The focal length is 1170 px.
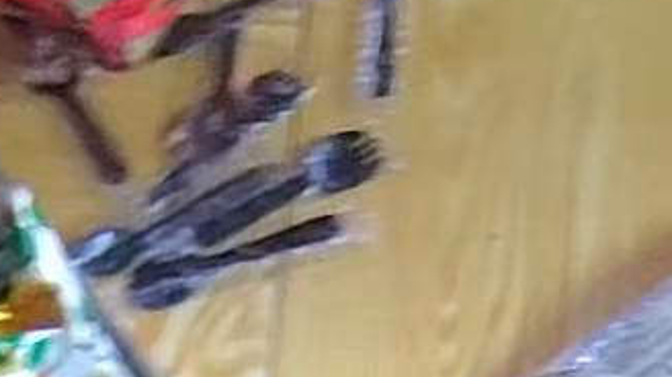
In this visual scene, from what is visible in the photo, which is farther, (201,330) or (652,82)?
(652,82)

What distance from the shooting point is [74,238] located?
1.945 ft

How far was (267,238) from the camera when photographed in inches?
23.76

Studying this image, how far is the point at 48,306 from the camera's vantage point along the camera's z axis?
0.418 meters

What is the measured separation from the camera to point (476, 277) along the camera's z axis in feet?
1.928

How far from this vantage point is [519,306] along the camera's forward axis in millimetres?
579

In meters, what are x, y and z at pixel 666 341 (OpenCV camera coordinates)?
(0.146, 0.067, 0.519)

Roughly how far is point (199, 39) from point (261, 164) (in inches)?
3.70

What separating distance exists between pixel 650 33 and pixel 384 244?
0.686 feet

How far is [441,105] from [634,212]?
0.118 meters

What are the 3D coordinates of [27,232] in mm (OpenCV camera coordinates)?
(-108, 15, 411)

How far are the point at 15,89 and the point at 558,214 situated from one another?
31.6 cm

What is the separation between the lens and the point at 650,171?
2.029 feet

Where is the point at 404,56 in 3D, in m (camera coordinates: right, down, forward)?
(0.039, -0.075, 0.660)

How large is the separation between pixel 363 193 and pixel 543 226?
95 mm

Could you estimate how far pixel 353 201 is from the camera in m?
0.611

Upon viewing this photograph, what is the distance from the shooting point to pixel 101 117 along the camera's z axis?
0.652m

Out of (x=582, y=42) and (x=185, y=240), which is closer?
(x=185, y=240)

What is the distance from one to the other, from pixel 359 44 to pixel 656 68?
0.551ft

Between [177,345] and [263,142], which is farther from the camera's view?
[263,142]

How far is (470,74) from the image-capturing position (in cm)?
65.2
